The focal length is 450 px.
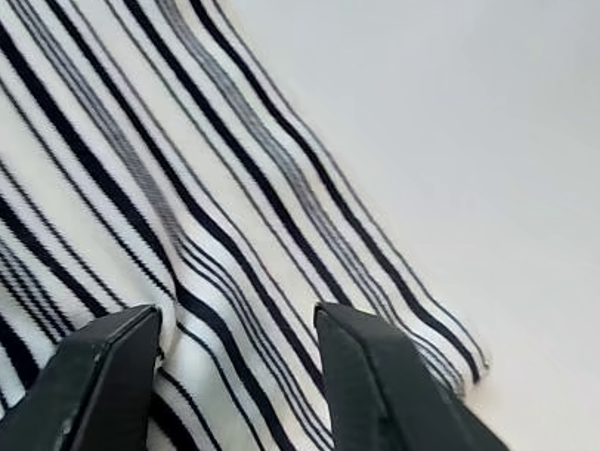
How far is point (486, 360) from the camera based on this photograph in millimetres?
155

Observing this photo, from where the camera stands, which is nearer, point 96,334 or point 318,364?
point 96,334

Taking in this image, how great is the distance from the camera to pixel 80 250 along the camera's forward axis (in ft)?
0.316

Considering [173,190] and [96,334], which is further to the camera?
[173,190]

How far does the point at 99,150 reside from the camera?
0.362ft

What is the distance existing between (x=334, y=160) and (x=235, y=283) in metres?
0.060

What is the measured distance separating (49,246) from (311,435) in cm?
7.7

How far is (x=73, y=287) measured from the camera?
9.2cm

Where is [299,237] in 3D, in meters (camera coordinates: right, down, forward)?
(0.000, 0.004, 0.137)

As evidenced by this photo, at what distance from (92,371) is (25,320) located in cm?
3.3

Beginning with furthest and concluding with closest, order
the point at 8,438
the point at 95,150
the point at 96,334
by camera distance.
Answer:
the point at 95,150 → the point at 96,334 → the point at 8,438

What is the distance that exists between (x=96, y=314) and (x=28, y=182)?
33mm

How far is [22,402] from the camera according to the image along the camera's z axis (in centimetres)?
5.7

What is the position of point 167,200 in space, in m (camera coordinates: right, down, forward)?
(-0.035, -0.007, 0.116)

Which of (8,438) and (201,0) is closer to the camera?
(8,438)

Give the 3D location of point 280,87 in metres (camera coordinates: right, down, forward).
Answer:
(-0.007, -0.045, 0.155)

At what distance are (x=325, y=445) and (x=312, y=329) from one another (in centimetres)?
3.1

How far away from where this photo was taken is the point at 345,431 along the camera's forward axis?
0.247 ft

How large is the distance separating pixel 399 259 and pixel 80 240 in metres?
0.101

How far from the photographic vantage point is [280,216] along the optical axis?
5.36 inches

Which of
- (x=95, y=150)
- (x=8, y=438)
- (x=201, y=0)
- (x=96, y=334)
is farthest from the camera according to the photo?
(x=201, y=0)

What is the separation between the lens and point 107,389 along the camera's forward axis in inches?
2.47

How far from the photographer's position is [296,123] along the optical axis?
6.02 inches
